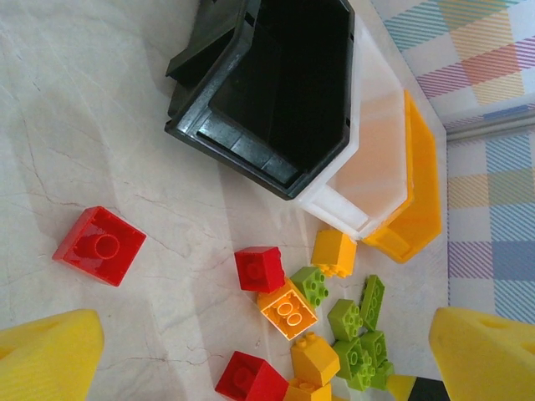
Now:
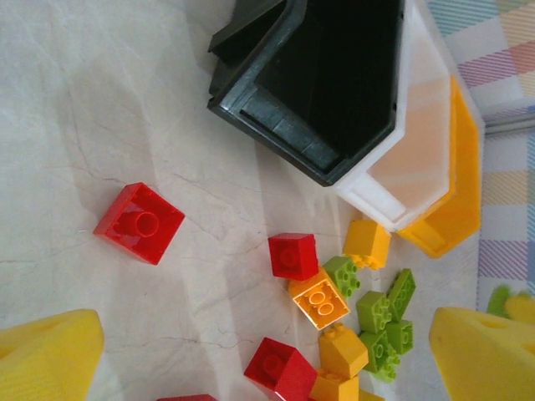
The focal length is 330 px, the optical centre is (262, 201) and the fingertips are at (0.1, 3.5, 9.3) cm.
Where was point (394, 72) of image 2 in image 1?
[346, 90]
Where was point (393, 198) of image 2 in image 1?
[355, 207]
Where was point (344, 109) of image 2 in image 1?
[302, 126]
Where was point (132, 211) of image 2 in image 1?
[91, 234]
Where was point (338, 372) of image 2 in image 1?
[309, 380]
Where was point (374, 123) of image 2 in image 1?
[328, 138]
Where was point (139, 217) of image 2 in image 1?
[98, 240]
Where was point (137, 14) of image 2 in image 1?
[93, 42]
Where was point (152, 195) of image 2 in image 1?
[111, 217]
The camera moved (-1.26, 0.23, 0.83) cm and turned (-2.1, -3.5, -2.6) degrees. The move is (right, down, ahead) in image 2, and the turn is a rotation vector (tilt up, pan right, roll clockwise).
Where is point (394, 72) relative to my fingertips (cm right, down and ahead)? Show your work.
Same point in image 1: (346, 90)
Lens distortion: small, but there's too little parallax to triangulate reliably
Depth by eye ≈ 24.8 cm
Right of the camera = (x − centre x) × depth / focal length = (394 − 262) × 24.8 / 330 = 9.9 cm
Down from the camera = (y − centre y) × depth / focal length = (72 − 201) × 24.8 / 330 = -9.7 cm
Offset = (right, down, depth) − fingertips = (9.9, -9.7, 24.8) − (0.1, 3.5, 9.3) = (9.8, -13.2, 15.5) cm
Between the fingers? no
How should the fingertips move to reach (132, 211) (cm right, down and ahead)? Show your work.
Same point in image 1: (91, 234)
Lens distortion: small
With the camera's turn undone = (91, 234) rotated by (2.1, 3.5, 2.6) degrees = (115, 214)
Shift in x = 115 − 132 = -17 px
Pixels from centre = 115 − 262 = -147 px
Depth = (focal length × move right − pixels from centre × move ahead) / shift = (330 × (-1.26) − (-147) × 0.83) / (-17) = (-415.8 − (-122.01)) / (-17) = -293.79 / (-17) = 17.3 cm
Right of the camera = (x − centre x) × depth / focal length = (132 − 262) × 17.3 / 330 = -6.8 cm
Down from the camera = (y − centre y) × depth / focal length = (211 − 201) × 17.3 / 330 = 0.5 cm
Offset = (right, down, depth) − fingertips = (-6.8, 0.5, 17.3) − (0.1, 3.5, 9.3) = (-6.9, -3.0, 8.0) cm
Between the fingers? no
